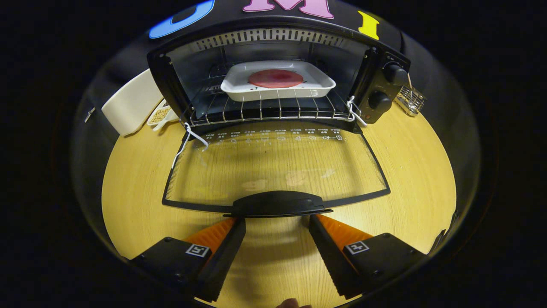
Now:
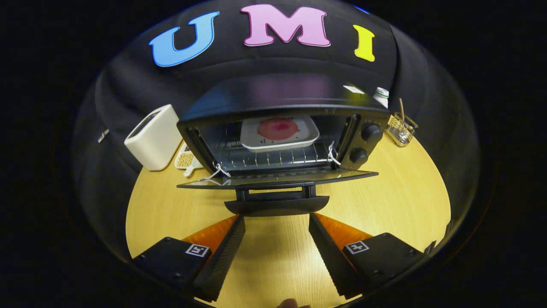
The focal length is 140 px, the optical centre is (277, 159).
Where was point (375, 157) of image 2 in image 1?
[390, 121]
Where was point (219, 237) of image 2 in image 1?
on the gripper
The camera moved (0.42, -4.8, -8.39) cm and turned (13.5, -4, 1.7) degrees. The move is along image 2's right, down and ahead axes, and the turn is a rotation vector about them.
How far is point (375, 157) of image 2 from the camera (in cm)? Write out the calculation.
Match in image 1: (390, 121)
Lens distortion: too large to triangulate
Depth ≈ 31.3 cm
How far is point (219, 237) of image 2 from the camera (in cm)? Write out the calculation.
Match in image 1: it moves with the camera, so can't triangulate
Depth ≈ 9.2 cm
